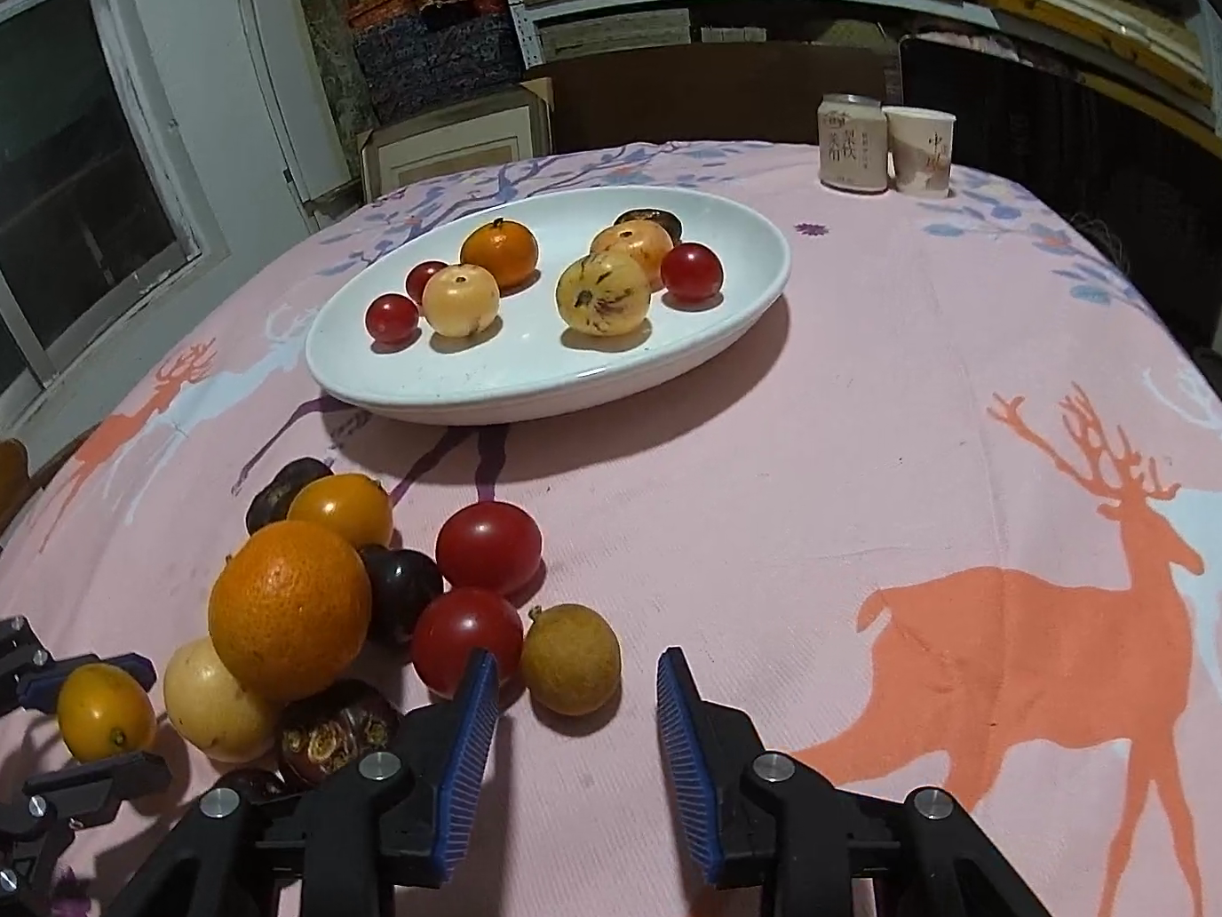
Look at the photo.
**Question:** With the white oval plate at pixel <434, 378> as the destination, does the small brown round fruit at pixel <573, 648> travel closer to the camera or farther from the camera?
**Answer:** Farther

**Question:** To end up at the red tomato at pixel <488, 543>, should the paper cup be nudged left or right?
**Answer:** Left

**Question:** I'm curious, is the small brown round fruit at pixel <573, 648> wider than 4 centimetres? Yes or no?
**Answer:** No

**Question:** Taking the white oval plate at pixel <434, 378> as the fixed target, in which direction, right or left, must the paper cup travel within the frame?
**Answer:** Left

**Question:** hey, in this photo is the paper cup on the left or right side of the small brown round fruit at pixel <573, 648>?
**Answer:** Right

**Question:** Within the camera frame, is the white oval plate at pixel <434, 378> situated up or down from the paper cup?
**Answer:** Down

